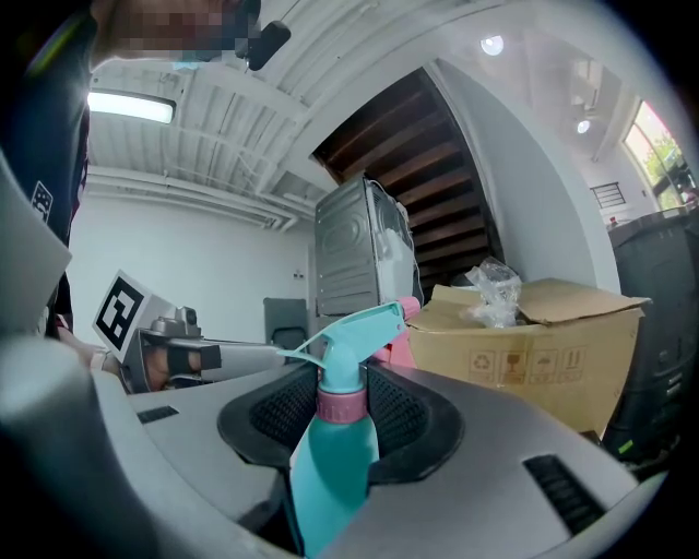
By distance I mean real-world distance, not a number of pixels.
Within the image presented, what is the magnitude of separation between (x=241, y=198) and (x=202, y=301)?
4.402ft

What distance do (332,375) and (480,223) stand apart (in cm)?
206.5

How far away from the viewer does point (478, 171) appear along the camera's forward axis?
1277 mm

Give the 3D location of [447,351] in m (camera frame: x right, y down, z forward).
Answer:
(0.214, 0.154, 0.307)

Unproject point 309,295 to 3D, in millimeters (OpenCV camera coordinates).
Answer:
(-615, 254, 2618)

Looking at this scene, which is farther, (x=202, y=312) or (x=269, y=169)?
(x=202, y=312)

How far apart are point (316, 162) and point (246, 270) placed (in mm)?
1586

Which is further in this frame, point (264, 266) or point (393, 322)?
point (264, 266)

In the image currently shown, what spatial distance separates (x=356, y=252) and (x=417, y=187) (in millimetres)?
1218

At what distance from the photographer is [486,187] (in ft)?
4.34

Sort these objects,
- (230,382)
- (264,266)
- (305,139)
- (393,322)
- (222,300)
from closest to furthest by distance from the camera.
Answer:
(230,382), (393,322), (305,139), (222,300), (264,266)

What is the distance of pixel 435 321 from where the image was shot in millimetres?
416

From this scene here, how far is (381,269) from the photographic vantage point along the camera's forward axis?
0.81 metres

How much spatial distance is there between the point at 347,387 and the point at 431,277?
7.738ft

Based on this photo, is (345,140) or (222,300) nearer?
(345,140)

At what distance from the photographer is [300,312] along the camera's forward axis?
2263 millimetres

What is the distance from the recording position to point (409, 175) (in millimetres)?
1357

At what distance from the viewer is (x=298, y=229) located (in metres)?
2.71

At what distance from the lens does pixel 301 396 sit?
3.41 inches

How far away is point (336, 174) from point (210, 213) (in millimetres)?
1762

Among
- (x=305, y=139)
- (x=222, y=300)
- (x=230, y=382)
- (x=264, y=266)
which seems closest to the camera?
(x=230, y=382)

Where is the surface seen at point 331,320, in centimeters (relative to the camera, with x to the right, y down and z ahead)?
(-9.7, 24.4, 96.4)

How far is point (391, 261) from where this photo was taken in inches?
32.95
